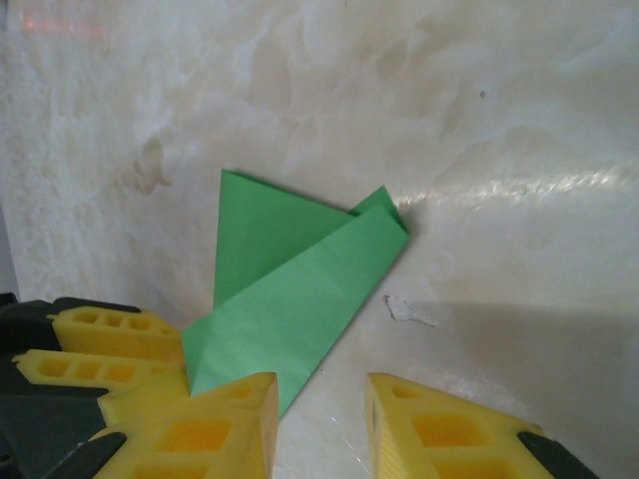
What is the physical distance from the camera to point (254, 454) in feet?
0.214

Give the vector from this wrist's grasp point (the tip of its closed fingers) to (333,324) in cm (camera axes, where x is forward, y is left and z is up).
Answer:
(3.2, -0.4, 0.9)

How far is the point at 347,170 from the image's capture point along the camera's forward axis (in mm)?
117

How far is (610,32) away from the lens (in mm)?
71

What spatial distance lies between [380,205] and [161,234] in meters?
0.144

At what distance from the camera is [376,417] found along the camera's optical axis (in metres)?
0.081

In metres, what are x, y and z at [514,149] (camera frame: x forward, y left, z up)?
(0.085, -0.042, 0.021)

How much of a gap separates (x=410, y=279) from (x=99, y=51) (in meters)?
0.234

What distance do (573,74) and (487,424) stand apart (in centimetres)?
6.8

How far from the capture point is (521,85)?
0.268 feet

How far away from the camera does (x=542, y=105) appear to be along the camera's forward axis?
0.261 feet

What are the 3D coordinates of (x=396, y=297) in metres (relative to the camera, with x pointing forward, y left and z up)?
(0.113, -0.022, -0.015)

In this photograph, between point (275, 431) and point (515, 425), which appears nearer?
point (515, 425)

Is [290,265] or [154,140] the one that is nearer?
[290,265]

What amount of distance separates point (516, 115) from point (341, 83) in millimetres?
50

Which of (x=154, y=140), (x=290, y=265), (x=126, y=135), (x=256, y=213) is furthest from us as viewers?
(x=126, y=135)

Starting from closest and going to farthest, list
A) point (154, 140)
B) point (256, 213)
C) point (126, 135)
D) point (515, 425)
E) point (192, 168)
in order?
1. point (515, 425)
2. point (256, 213)
3. point (192, 168)
4. point (154, 140)
5. point (126, 135)

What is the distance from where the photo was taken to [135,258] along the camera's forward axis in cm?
24.3

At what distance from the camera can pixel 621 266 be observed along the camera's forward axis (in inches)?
2.96

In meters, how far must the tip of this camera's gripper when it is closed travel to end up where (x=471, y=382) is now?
0.039

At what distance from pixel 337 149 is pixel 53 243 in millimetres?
382

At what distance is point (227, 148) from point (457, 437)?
0.129 metres

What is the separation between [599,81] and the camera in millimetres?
73

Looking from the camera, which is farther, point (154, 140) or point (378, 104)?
point (154, 140)

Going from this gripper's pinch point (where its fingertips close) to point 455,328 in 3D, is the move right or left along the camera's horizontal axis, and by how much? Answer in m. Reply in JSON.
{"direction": "right", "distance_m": 0.035}

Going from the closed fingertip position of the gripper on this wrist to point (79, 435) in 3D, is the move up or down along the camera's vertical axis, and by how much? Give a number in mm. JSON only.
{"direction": "down", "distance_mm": 35}

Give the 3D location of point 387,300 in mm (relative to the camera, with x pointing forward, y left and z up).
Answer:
(115, -20, -17)
